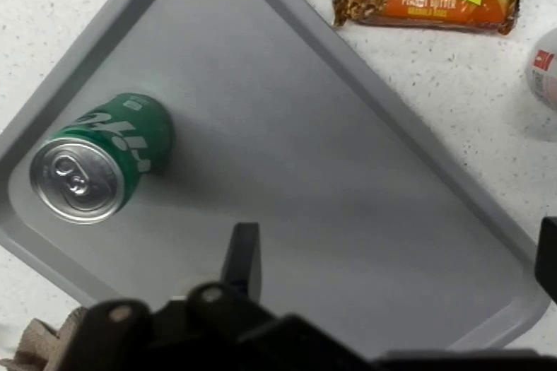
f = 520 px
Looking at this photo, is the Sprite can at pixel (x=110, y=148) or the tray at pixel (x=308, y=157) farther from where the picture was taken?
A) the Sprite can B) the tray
B

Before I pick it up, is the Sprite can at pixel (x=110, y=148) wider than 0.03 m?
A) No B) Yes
B

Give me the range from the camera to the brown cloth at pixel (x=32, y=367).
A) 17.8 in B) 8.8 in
A

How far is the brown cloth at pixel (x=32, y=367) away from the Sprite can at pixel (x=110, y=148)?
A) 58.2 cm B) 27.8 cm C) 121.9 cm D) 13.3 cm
B

